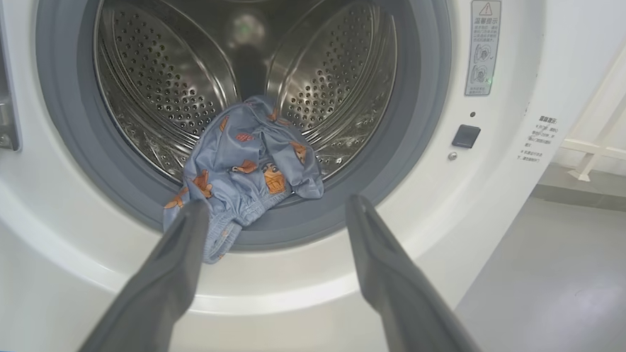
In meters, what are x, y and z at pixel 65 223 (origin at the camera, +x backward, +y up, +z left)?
(-0.290, -0.043, 0.218)

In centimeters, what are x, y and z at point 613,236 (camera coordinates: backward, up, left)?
(-119.4, -19.8, -99.1)

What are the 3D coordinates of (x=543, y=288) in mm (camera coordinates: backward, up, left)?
(-901, -276, -566)

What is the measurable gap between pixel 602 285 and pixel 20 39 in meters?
1.280

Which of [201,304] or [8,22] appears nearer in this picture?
[8,22]

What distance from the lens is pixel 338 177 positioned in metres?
0.387

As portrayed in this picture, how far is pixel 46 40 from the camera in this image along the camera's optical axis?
0.687ft

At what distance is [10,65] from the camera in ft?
0.706

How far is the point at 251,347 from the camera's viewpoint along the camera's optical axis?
0.406m

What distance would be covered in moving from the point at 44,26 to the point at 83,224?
0.563ft

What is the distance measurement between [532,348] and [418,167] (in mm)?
622

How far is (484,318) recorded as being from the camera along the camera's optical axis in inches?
30.42

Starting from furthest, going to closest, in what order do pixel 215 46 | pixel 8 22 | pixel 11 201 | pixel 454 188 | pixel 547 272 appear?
pixel 547 272 → pixel 215 46 → pixel 454 188 → pixel 11 201 → pixel 8 22

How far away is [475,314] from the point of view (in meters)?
0.778

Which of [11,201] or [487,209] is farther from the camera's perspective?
[487,209]

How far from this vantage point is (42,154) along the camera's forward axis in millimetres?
254

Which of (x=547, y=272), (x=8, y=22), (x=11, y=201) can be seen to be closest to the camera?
(x=8, y=22)

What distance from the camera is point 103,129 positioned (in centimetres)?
27.7

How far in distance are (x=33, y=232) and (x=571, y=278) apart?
3.819 ft

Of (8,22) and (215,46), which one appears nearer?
(8,22)

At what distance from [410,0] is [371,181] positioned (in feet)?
0.530

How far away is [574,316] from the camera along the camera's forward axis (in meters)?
0.841

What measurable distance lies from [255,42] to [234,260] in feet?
1.166
